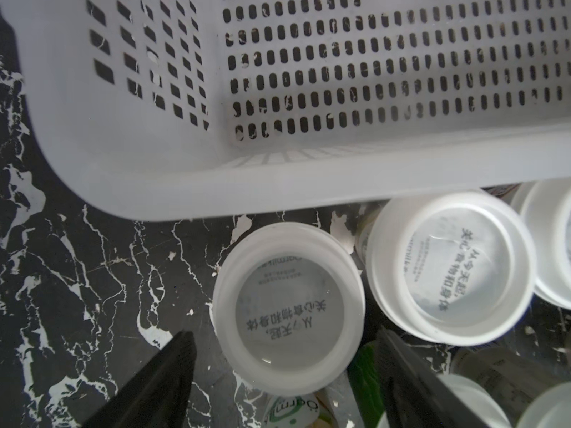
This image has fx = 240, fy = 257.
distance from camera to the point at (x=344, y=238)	18.0 centimeters
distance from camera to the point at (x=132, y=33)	10.1 centimeters
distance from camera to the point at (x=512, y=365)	15.2 centimeters
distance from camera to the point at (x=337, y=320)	11.3 centimeters
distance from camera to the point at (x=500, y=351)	16.7 centimeters
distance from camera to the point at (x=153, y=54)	11.2 centimeters
